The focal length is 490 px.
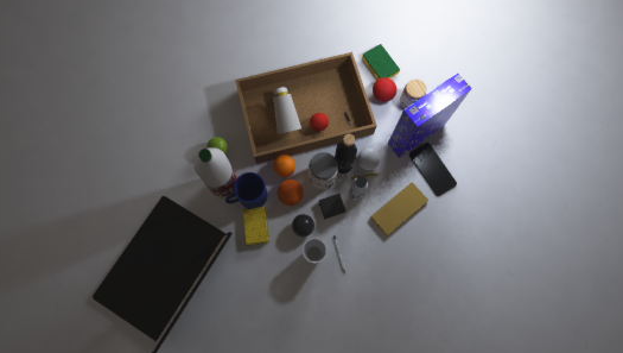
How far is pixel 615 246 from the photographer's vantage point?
1454mm

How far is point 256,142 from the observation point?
1525 millimetres

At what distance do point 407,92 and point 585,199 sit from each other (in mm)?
626

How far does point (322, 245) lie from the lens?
138.5 centimetres

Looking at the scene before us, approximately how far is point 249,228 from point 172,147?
0.362 metres

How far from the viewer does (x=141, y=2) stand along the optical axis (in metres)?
1.657

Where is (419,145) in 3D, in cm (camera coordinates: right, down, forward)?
(33.7, -9.7, 153.0)

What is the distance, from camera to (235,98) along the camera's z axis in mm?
1566

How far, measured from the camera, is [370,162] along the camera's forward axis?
1450mm

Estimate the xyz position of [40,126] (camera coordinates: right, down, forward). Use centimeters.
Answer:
(-86.1, -15.9, 153.4)

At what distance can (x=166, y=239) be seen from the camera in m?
1.434

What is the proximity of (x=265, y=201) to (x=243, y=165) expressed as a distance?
0.443ft

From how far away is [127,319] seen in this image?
1.376 m

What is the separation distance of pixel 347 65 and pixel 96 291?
1.022m
